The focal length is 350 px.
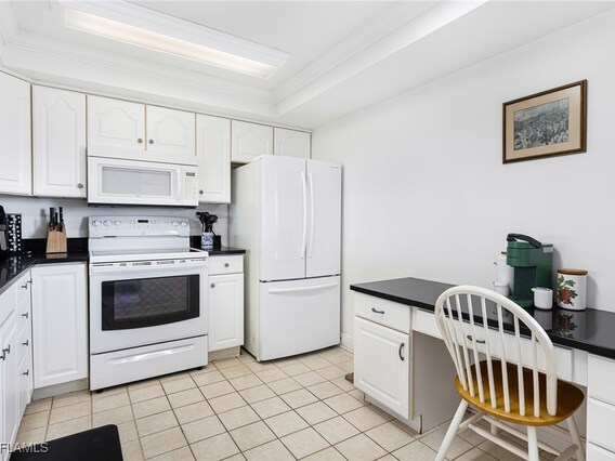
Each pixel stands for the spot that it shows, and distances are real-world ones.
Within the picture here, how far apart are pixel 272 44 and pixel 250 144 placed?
3.87 feet

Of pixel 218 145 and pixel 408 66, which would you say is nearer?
pixel 408 66

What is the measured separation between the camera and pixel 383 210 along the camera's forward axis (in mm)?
2985

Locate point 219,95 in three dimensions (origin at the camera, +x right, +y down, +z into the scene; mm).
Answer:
(-790, -1211, 3206)

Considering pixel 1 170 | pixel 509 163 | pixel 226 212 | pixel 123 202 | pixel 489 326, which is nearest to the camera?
pixel 489 326

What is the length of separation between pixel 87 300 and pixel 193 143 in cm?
158

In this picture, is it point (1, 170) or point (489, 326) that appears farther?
point (1, 170)

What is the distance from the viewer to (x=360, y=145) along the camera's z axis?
326cm

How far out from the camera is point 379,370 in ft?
7.11

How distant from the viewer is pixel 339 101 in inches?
119

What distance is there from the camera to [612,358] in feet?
3.80

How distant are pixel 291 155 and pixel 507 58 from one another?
224 centimetres

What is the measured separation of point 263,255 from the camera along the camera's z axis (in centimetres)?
306

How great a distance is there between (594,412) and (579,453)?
0.53m

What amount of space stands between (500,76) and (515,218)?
87 cm

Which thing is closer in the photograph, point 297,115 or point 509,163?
point 509,163

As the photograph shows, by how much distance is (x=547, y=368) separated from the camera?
1.31 metres

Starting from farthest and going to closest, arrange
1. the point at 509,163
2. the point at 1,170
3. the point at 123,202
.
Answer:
1. the point at 123,202
2. the point at 1,170
3. the point at 509,163

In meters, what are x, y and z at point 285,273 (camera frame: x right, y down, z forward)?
(-0.19, 0.38, 3.15)

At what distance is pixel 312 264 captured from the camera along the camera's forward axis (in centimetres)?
328

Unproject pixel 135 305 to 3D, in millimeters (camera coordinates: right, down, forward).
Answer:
(-1282, 563, 2696)

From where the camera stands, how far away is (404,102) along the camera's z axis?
277cm

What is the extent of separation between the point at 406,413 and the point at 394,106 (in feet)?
7.36
